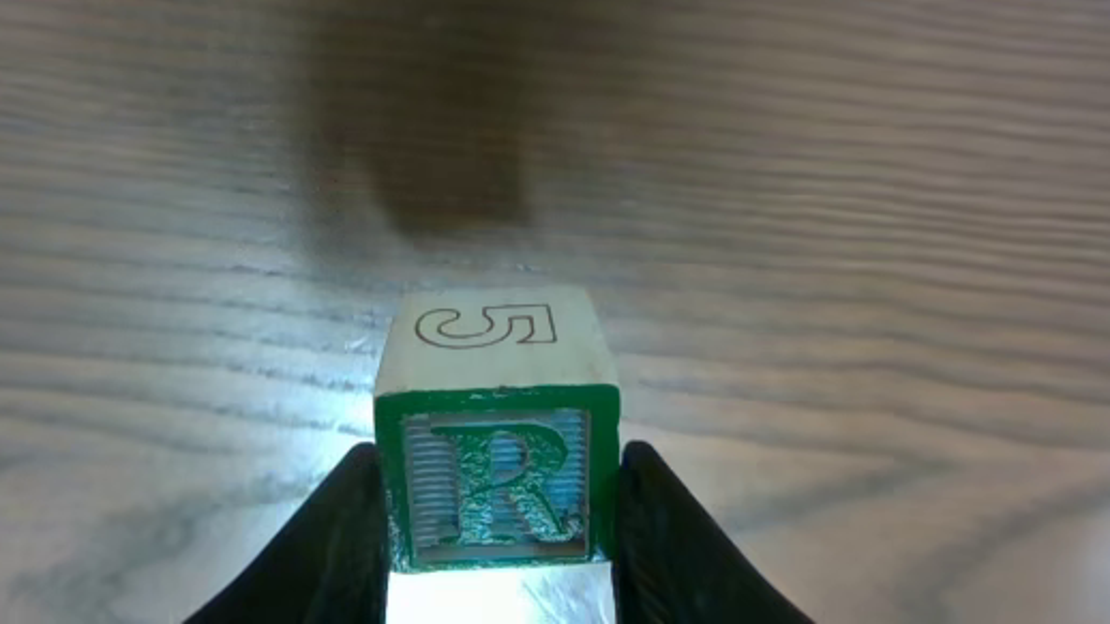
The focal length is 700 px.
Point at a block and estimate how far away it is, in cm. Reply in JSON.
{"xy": [498, 389], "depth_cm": 8.4}
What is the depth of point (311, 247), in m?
0.151
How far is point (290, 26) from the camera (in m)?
0.144
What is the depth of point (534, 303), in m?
0.106
